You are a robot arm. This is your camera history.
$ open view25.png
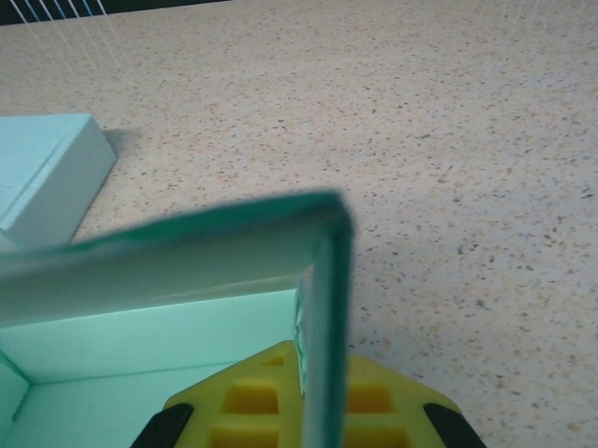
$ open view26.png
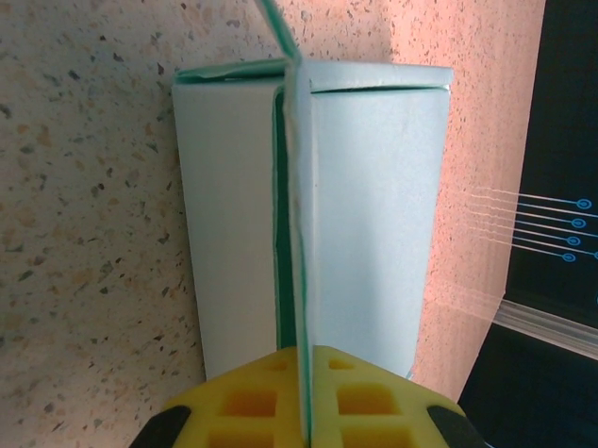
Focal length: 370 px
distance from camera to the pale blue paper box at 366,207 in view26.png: 4.3 inches
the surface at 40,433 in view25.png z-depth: 6.3 inches
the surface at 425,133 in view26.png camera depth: 5.1 inches
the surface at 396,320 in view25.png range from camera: 7.0 inches
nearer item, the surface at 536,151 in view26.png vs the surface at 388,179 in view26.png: the surface at 388,179 in view26.png
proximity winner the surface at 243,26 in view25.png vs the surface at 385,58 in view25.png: the surface at 385,58 in view25.png
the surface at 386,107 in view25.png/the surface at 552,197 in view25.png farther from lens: the surface at 386,107 in view25.png
